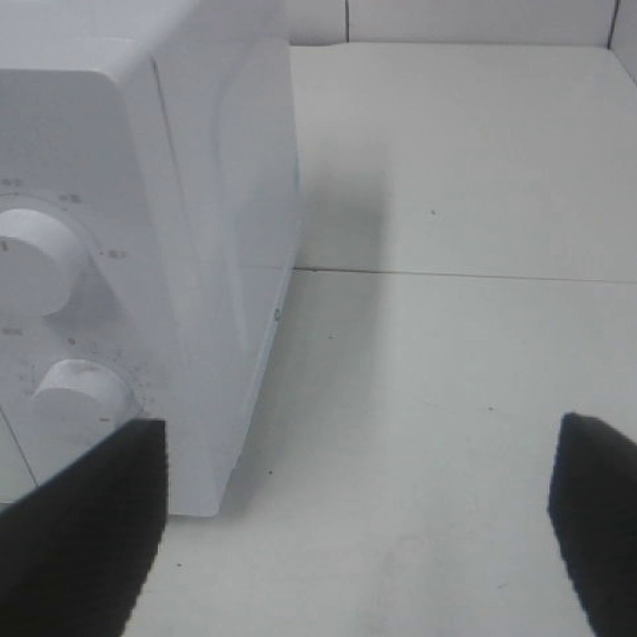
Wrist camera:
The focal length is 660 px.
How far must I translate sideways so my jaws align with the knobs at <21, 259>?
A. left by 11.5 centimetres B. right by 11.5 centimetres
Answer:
A
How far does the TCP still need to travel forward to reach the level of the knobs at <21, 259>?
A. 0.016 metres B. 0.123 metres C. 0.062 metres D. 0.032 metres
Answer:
B
